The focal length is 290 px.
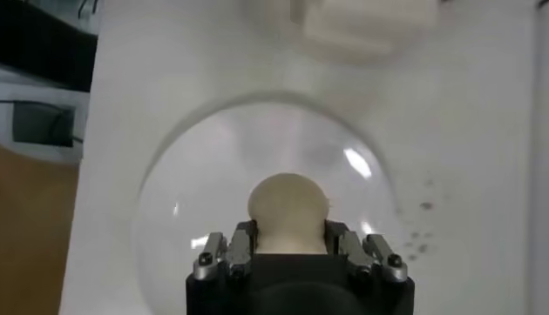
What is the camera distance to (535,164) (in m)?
0.386

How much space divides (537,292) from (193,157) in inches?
19.05

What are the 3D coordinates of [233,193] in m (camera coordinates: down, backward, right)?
(0.044, -0.349, -0.050)

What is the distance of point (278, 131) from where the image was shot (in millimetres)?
347

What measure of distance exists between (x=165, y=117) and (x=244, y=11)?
0.170 metres

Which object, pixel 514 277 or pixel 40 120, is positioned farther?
pixel 40 120

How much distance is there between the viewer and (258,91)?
0.365 meters

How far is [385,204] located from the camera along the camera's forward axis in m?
0.358

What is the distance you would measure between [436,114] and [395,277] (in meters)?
0.311

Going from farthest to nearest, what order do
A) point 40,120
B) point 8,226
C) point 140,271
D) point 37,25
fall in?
point 8,226 > point 40,120 > point 37,25 > point 140,271

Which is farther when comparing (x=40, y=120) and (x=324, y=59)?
(x=40, y=120)

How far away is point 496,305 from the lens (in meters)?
0.372

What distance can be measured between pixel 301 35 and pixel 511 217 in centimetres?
37.5

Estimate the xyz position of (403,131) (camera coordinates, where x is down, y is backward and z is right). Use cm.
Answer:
(-3.4, -37.6, 17.1)

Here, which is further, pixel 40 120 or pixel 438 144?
pixel 40 120

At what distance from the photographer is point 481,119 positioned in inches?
15.17

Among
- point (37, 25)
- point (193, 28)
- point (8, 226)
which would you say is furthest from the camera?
point (8, 226)

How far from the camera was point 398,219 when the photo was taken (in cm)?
36.7

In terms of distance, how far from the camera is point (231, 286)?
0.446 ft

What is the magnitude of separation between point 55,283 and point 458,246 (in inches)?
50.43

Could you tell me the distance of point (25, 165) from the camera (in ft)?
3.445

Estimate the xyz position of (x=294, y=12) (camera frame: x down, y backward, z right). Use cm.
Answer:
(-18.9, -37.2, 2.6)

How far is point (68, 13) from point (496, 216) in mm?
1219
